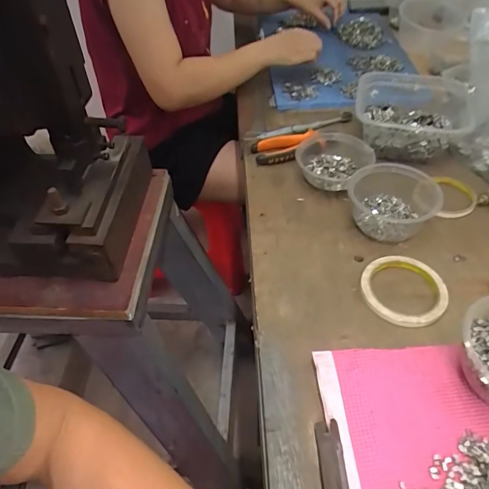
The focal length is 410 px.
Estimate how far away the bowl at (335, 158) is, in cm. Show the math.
Endpoints: (296, 161), (375, 161)
Physical span ≈ 12.3 cm
Span in the image = 375 - 296 = 79 px
Depth = focal length · physical span / span in the image = 410 · 12.3 / 79 = 63.8 cm
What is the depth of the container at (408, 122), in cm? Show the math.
Endpoints: (356, 116), (474, 117)
Physical span ≈ 19.8 cm
Span in the image = √((474 - 356)² + (117 - 116)²) = 118 px
Depth = focal length · physical span / span in the image = 410 · 19.8 / 118 = 68.8 cm
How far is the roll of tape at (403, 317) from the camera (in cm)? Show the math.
Endpoints: (361, 291), (447, 291)
Physical span ≈ 10.4 cm
Span in the image = 447 - 361 = 86 px
Depth = focal length · physical span / span in the image = 410 · 10.4 / 86 = 49.6 cm
